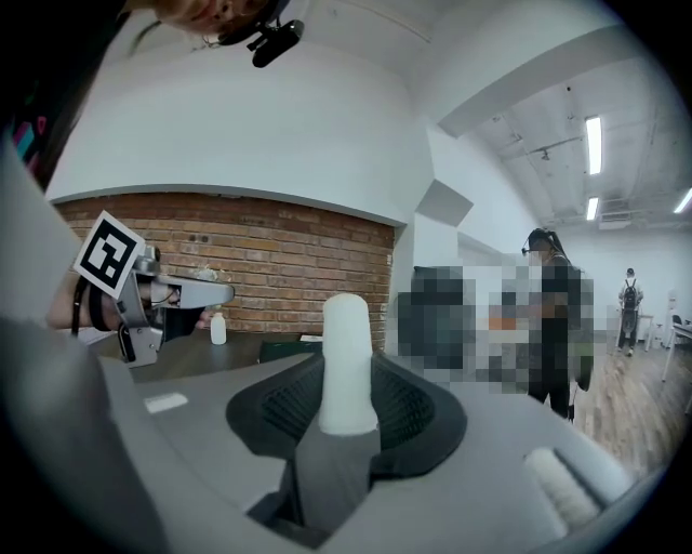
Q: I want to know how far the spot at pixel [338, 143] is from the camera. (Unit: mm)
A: Approximately 735mm
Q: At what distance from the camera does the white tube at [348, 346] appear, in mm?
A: Approximately 103mm
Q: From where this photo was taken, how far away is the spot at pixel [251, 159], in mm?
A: Approximately 582mm
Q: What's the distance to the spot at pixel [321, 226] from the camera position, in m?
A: Approximately 0.848m
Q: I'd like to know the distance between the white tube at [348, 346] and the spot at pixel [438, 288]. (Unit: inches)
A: Approximately 31.4in
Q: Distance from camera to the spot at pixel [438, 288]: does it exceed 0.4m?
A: Yes
